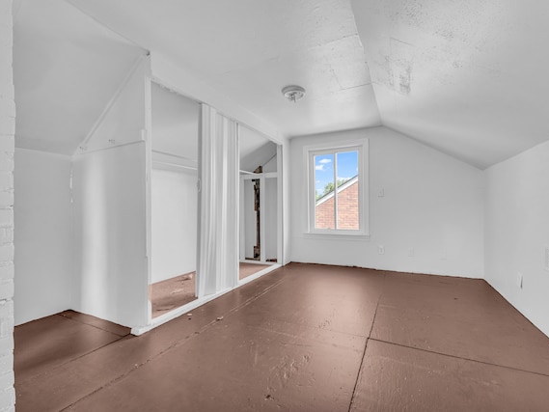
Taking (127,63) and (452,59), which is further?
(127,63)

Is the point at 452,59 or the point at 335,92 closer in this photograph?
the point at 452,59

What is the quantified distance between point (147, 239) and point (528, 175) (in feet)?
10.9

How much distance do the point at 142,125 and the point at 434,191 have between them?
381cm

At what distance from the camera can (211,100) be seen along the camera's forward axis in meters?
2.83

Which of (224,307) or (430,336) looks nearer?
(430,336)

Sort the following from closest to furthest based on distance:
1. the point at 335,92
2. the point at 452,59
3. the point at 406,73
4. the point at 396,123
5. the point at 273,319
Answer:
the point at 452,59 < the point at 406,73 < the point at 273,319 < the point at 335,92 < the point at 396,123

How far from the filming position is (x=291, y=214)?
187 inches

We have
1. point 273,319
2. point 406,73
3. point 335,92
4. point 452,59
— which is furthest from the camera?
point 335,92

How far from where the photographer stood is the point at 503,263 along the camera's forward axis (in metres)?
2.77

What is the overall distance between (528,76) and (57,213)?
373cm

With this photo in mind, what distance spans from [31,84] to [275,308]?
2741 mm

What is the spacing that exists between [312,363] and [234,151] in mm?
2448

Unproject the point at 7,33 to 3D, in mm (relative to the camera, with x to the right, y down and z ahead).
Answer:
(-1135, -736, 1149)

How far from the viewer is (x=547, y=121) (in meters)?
1.63

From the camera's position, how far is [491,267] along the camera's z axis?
3151mm

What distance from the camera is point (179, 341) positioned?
202 cm

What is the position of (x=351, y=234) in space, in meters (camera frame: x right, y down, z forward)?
(1.30, 0.48, 4.25)

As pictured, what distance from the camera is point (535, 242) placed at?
207cm

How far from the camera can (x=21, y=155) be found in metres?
2.36

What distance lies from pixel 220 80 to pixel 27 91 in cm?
151

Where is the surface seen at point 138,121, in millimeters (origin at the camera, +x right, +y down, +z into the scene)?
(-1117, -702, 2183)

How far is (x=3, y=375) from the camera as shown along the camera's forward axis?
112 cm
